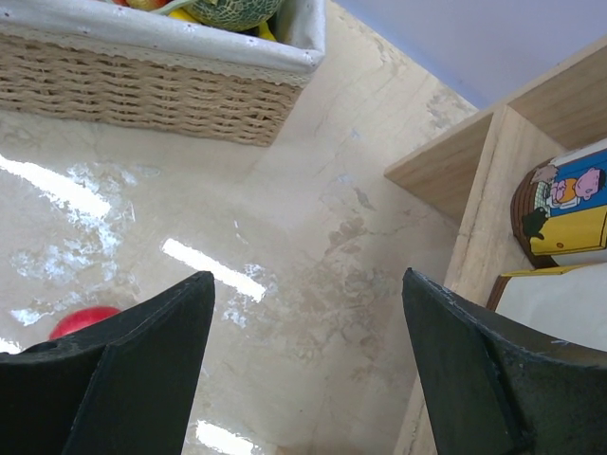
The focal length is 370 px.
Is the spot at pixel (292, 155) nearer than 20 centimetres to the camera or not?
Nope.
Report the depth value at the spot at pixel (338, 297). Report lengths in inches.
18.8 inches.
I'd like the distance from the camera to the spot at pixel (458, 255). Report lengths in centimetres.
29.4 centimetres.
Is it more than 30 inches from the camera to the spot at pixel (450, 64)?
Nope.
